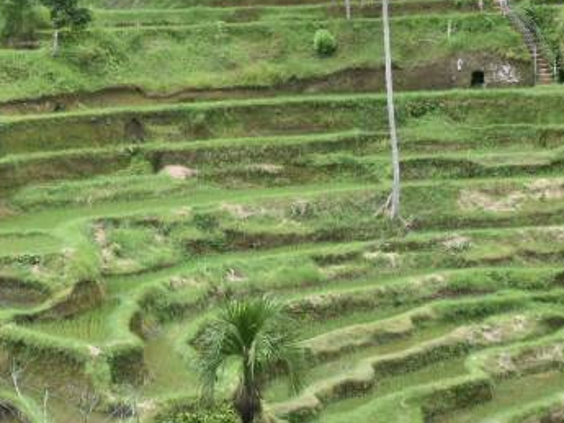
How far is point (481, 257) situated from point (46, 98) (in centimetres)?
1339

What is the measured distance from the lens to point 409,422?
19.7m

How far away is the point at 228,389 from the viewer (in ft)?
61.5

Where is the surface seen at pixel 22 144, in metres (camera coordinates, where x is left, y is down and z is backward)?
(7.17, -1.85, -28.11)

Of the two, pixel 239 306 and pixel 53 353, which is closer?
pixel 239 306

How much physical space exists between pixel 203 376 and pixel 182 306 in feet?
33.4

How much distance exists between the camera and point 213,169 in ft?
94.8

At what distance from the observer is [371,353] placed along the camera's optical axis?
2226 cm

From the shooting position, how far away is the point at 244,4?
1555 inches

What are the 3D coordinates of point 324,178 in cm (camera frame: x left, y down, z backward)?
(-119, -93, -2945)

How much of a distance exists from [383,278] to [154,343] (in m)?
6.59

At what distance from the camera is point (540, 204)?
28.2m

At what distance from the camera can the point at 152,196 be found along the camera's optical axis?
27041 millimetres

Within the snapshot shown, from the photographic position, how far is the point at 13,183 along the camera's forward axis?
87.2 ft

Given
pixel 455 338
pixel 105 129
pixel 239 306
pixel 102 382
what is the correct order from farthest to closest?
pixel 105 129 > pixel 455 338 > pixel 102 382 > pixel 239 306

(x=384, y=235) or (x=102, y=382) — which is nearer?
(x=102, y=382)

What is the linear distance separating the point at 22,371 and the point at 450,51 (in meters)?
20.2

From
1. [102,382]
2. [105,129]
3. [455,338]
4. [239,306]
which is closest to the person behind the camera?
[239,306]

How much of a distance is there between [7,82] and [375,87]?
469 inches

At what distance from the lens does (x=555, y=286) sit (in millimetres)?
25616

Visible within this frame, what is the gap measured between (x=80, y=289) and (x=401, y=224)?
9.34 m

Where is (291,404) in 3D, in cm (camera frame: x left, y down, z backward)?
(-17, 355, -1915)

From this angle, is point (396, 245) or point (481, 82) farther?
point (481, 82)
